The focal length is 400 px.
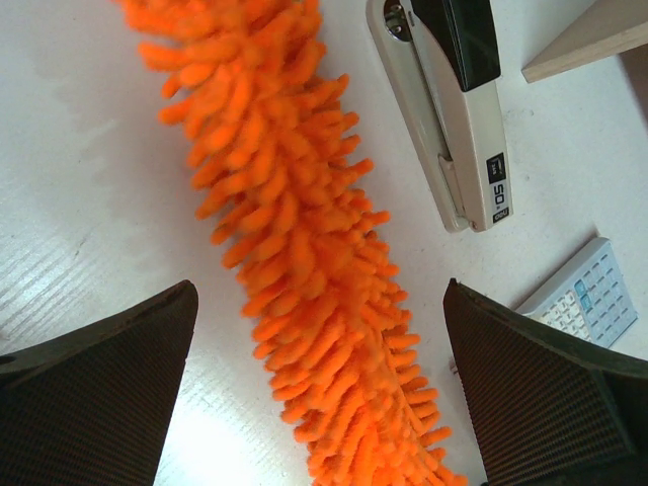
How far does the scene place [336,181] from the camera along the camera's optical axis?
19.4 cm

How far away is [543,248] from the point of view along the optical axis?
293 mm

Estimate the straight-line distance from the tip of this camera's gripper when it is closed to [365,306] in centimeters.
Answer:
5.8

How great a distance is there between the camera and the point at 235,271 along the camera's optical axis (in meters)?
0.21

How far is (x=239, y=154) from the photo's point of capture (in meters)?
0.17

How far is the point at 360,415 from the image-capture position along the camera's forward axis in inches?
7.79

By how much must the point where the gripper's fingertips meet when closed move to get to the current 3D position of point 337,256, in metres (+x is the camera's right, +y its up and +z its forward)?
(0.008, 0.011, 0.039)

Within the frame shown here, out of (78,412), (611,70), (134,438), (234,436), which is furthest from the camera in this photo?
(611,70)

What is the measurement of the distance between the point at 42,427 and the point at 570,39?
32.8 cm

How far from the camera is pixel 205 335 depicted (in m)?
0.21

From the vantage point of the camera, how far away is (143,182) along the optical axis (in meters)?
0.19

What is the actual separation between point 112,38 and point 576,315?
1.102 feet

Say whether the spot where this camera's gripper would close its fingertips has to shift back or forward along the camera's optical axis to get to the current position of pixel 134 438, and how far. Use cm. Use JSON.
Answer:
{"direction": "back", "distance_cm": 4.7}

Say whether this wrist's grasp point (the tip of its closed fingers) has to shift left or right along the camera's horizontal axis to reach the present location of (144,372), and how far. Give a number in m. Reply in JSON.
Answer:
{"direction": "left", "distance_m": 0.047}

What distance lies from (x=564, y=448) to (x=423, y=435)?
0.607 feet

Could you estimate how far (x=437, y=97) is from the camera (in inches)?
8.79

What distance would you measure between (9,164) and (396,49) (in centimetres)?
20.2

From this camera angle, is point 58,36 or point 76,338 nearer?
point 76,338

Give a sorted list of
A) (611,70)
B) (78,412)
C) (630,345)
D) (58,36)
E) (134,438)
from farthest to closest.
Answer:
(630,345) > (611,70) > (58,36) > (134,438) > (78,412)

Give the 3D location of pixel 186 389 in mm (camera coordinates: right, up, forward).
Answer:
(-72, -77, 208)

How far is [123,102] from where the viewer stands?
18.7 cm

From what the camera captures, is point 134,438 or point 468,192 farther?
point 468,192

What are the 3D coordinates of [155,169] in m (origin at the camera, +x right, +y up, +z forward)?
(-0.083, 0.036, 0.194)

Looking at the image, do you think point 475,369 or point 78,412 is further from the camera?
point 475,369

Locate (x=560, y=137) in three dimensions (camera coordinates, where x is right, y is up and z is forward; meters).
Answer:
(0.174, 0.078, 0.290)

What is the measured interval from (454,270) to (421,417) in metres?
0.10

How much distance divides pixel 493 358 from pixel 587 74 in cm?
29.1
